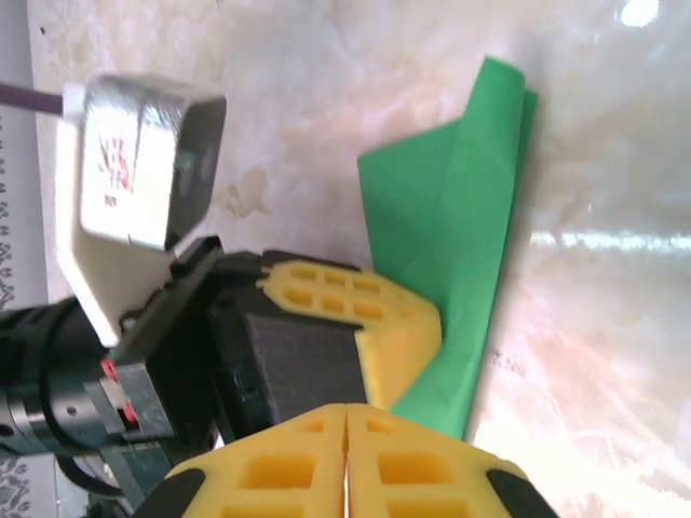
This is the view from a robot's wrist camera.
Is it the case that the spot at [175, 18] is closer to the camera than the green sheet at [454, 239]? Return a boolean. -> false
Tell me the distance from the viewpoint to the spot at [564, 307]. -> That's 0.129 m.
Is the spot at [430, 71] nearer than 0.1 m to the camera or not? Return a boolean. -> false
I'd like the distance from the camera to the spot at [150, 178]. -> Close to 0.097 m.
Tell me if the spot at [570, 475] is beyond 0.06 m from the camera. Return a boolean. -> true
Work out whether the spot at [338, 183] or the spot at [153, 24] is the more distant one. -> The spot at [153, 24] is the farther one.
How far is the spot at [153, 24] away from the green sheet at [454, 239]? -> The distance is about 0.289 m.
